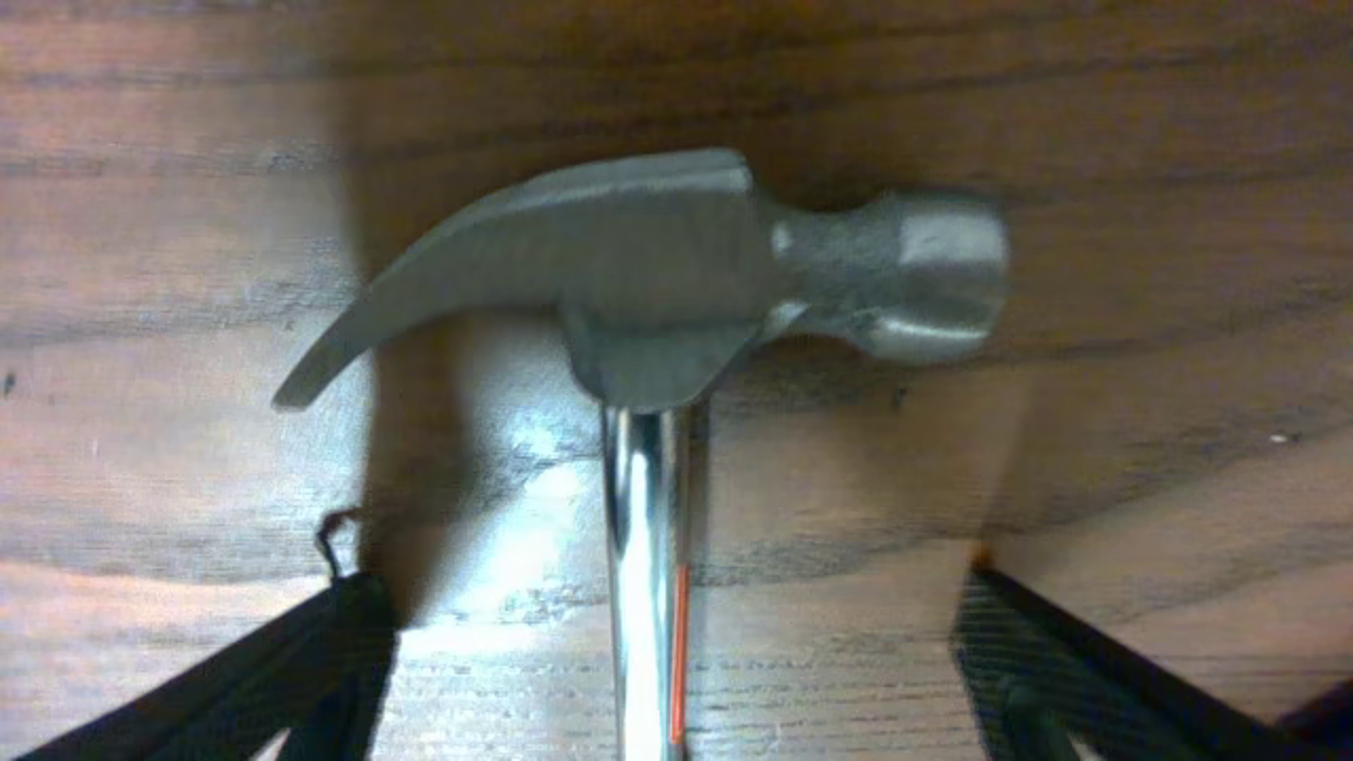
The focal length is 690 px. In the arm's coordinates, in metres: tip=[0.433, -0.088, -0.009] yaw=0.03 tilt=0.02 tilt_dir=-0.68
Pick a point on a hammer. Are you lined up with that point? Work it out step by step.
Hammer: at (683, 271)
Spot straight below the gripper: (668, 629)
Gap right in the image ≈ 0.001 m
Gap up in the image ≈ 0.055 m
Image right, in the arm's axes = (cos(yaw), sin(yaw)) = (cos(0.03), sin(0.03)) = (1.000, 0.030)
Image up, in the arm's axes = (-sin(yaw), cos(yaw)) = (-0.030, 1.000)
Move = gap right × image right + gap up × image up = 0.001 × (1.000, 0.030) + 0.055 × (-0.030, 1.000) = (-0.001, 0.055) m
Goal = tip + move = (0.433, -0.088) + (-0.001, 0.055) = (0.432, -0.033) m
Length of the move = √((-0.001)² + 0.055²) = 0.055 m
Lined up (within 0.02 m)? 0.055 ≥ 0.02, so no
